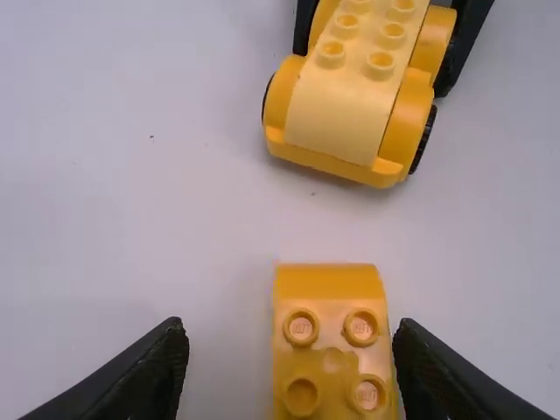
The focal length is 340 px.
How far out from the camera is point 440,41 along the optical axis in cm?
12.6

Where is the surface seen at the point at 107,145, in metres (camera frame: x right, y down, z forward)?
(-0.079, -0.030, 0.148)

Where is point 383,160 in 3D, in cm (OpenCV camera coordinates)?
(3.1, -1.7, 11.2)

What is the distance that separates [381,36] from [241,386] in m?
0.121

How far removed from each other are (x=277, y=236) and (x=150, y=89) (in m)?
0.100

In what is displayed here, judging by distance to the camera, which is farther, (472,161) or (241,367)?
(472,161)

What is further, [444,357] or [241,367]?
[241,367]

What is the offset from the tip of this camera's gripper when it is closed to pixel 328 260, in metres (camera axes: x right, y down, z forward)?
(0.014, -0.018, 0.027)

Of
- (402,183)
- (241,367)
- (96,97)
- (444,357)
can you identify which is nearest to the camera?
(444,357)

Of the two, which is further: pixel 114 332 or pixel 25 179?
pixel 25 179

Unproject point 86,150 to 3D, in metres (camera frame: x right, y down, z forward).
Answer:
(-0.087, -0.027, 0.147)

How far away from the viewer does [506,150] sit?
14.4 cm

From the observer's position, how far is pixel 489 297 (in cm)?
11.5

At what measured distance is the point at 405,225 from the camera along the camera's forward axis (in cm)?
12.8

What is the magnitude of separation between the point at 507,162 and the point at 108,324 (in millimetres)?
164

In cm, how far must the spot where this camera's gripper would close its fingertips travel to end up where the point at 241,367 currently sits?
2.3

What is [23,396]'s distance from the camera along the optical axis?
10.3 cm

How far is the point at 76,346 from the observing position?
11.0cm

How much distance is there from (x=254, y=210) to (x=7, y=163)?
0.360ft

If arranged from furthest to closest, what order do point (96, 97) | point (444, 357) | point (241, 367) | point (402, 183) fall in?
point (96, 97) > point (402, 183) > point (241, 367) > point (444, 357)

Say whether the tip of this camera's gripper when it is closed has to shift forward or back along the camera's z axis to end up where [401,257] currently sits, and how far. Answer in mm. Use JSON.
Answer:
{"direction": "forward", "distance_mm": 28}

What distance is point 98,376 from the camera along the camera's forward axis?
0.062 meters

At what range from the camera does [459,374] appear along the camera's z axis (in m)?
0.063

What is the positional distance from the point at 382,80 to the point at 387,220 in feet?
0.164

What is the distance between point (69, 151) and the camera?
14.7 cm

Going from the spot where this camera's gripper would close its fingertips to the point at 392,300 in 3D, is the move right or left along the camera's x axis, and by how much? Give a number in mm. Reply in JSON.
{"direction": "right", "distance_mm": 35}

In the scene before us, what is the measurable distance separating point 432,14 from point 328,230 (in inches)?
3.59
